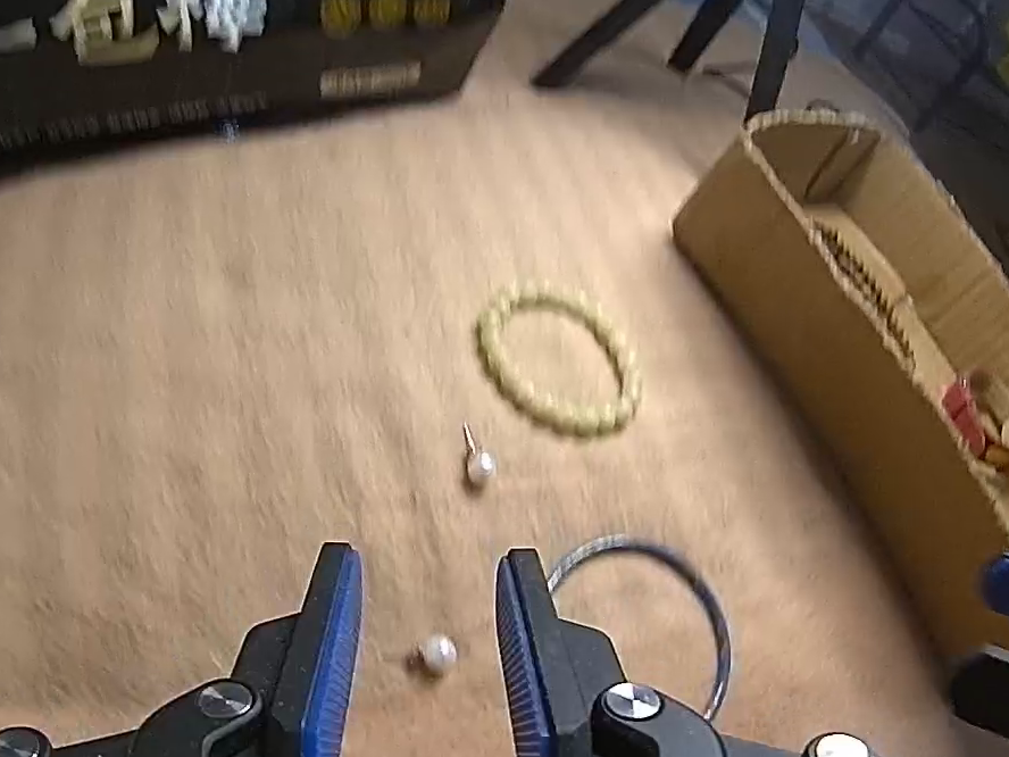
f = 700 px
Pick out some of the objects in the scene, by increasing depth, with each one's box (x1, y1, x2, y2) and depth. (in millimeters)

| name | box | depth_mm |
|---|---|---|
| pearl earring | [414, 634, 458, 679] | 178 |
| pale yellow bead bracelet | [476, 282, 642, 438] | 228 |

